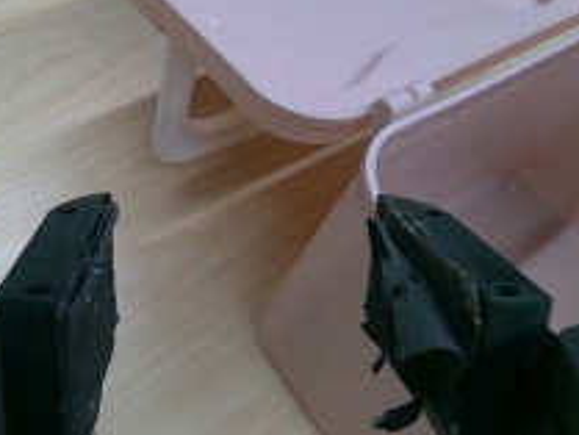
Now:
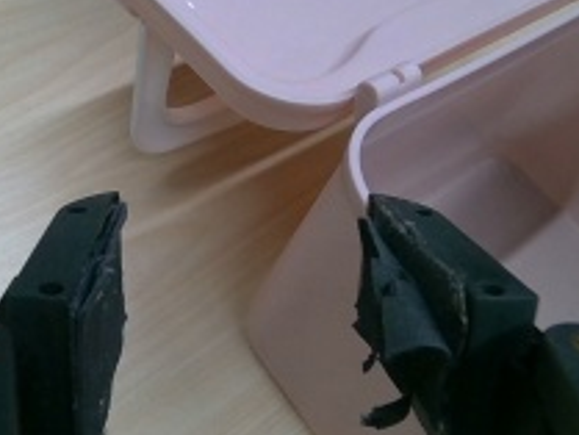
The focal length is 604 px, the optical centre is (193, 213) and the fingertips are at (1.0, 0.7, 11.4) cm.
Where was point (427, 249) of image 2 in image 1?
[438, 250]
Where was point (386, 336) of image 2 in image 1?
[398, 338]
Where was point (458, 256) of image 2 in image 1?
[470, 257]
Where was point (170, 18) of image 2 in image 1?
[194, 32]
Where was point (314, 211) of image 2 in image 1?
[330, 219]
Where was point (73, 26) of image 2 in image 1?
[97, 38]
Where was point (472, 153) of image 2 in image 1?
[481, 168]
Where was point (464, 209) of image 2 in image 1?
[474, 218]
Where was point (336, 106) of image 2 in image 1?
[352, 121]
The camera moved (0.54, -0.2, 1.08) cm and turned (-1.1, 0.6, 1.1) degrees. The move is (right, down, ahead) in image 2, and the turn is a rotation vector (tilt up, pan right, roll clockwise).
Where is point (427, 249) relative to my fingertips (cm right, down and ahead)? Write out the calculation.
In image 1: (438, 250)
Lens distortion: small
Without the rotation = (438, 250) rotated by (1.1, -0.6, -1.1) degrees = (431, 234)
Shift in y = 234 − 249 = -15 px
Pixels from centre = 234 − 213 = 21 px
Depth = (focal length × move down − pixels from centre × move ahead) ÷ shift = (604 × (-0.2) − 21 × 1.08) ÷ (-15) = (-120.8 − 22.68) ÷ (-15) = -143.48 ÷ (-15) = 9.6 cm
Right of the camera = (x − centre x) × depth ÷ focal length = (427 − 193) × 9.6 ÷ 604 = 3.7 cm
Down from the camera = (y − centre y) × depth ÷ focal length = (249 − 213) × 9.6 ÷ 604 = 0.6 cm
From the fingertips = (right, down, depth) − fingertips = (3.7, 0.6, 9.6) − (1.0, 0.7, 11.4) = (2.7, -0.1, -1.8) cm
If I closed now, would that point be between the fingertips? maybe
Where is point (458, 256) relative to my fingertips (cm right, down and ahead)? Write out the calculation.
In image 1: (470, 257)
Lens distortion: small
Without the rotation = (470, 257) rotated by (1.1, -0.6, -1.1) degrees = (463, 240)
Shift in y = 240 − 256 = -16 px
Pixels from centre = 240 − 213 = 27 px
Depth = (focal length × move down − pixels from centre × move ahead) ÷ shift = (604 × (-0.2) − 27 × 1.08) ÷ (-16) = (-120.8 − 29.16) ÷ (-16) = -149.96 ÷ (-16) = 9.4 cm
Right of the camera = (x − centre x) × depth ÷ focal length = (458 − 193) × 9.4 ÷ 604 = 4.1 cm
Down from the camera = (y − centre y) × depth ÷ focal length = (256 − 213) × 9.4 ÷ 604 = 0.7 cm
From the fingertips = (right, down, depth) − fingertips = (4.1, 0.7, 9.4) − (1.0, 0.7, 11.4) = (3.1, 0.0, -2.0) cm
If I closed now, would that point be between the fingertips? maybe
